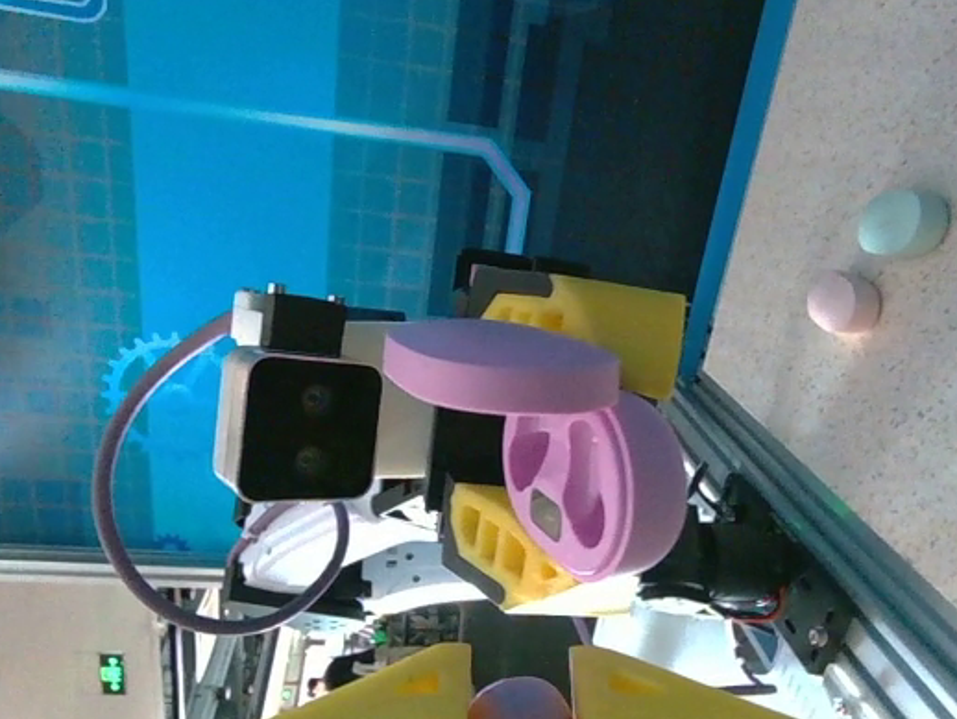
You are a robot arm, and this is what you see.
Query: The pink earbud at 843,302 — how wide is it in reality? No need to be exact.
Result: about 5 cm
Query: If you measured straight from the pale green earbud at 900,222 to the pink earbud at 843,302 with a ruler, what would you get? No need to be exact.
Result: about 7 cm
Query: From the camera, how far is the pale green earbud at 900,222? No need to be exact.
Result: about 45 cm
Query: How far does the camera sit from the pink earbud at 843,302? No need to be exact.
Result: about 50 cm
